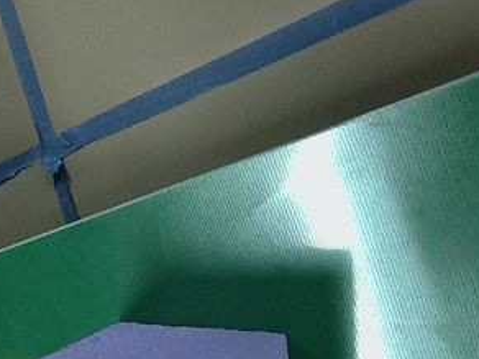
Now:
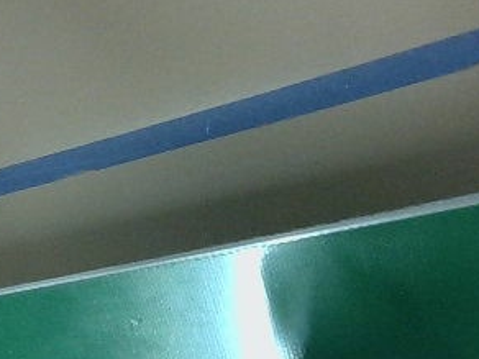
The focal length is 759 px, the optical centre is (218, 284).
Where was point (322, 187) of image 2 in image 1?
[456, 63]
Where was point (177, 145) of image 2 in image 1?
[304, 45]
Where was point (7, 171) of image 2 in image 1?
[140, 99]
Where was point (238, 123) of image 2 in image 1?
[364, 12]
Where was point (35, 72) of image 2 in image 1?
out of view
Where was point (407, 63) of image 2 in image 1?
out of view
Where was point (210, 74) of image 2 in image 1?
out of view
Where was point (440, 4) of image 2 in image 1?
out of view
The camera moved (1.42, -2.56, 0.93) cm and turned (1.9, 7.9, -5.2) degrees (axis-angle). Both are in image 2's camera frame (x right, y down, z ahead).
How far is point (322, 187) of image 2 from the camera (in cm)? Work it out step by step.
Same point in image 1: (456, 63)
Lens distortion: small
Without the rotation = (456, 63) rotated by (-1.9, -7.9, 5.2) degrees = (361, 114)
Parallax in y = 114 - 187 = -73 px
Pixels from centre = 114 - 284 = -170 px
Depth = (focal length * move down - pixels from centre * move ahead) / parallax = (759 * (-2.56) - (-170) * 0.93) / (-73) = (-1943.04 - (-158.1)) / (-73) = -1784.94 / (-73) = 24.5 cm
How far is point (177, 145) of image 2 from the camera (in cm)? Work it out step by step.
Same point in image 1: (304, 45)
Lens distortion: small
Without the rotation = (304, 45) rotated by (-1.9, -7.9, 5.2) degrees = (219, 78)
Parallax in y = 78 - 145 = -67 px
Pixels from centre = 78 - 284 = -206 px
Depth = (focal length * move down - pixels from centre * move ahead) / parallax = (759 * (-2.56) - (-206) * 0.93) / (-67) = (-1943.04 - (-191.58)) / (-67) = -1751.46 / (-67) = 26.1 cm
